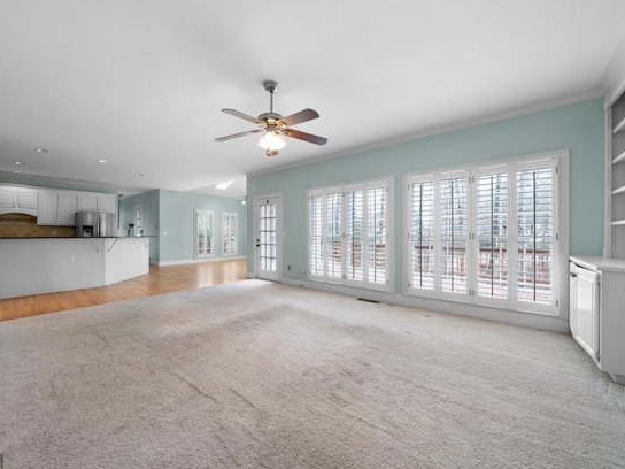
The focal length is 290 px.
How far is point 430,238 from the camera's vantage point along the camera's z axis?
14.5 feet

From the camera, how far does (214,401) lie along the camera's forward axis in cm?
194

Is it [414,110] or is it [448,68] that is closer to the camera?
[448,68]

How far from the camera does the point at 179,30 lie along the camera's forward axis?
2133mm

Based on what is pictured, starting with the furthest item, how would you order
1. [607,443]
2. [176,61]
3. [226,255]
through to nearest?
[226,255] > [176,61] > [607,443]

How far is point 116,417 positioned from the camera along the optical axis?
5.68 ft

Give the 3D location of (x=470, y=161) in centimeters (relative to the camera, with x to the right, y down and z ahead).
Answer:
(216, -100, 412)

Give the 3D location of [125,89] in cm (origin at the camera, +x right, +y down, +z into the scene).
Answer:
(-199, -154, 297)

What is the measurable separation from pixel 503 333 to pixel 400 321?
1116 millimetres

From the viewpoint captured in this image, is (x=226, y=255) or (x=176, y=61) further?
(x=226, y=255)

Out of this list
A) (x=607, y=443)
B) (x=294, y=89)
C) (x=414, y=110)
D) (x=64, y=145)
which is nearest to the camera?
(x=607, y=443)

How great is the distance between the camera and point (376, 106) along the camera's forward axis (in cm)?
356

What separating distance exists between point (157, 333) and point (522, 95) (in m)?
4.88

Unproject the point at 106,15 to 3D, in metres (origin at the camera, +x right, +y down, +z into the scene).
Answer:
(-1.46, -1.54, 1.96)

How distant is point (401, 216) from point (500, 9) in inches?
116

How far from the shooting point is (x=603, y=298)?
2.39 m

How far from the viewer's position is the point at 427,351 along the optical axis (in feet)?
9.53

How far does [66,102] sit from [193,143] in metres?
1.77

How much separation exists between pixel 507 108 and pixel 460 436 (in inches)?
145

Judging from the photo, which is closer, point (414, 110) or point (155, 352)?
point (155, 352)

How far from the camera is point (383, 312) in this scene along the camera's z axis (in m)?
4.28

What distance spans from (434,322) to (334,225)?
8.16 feet

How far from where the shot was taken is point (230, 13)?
1986mm
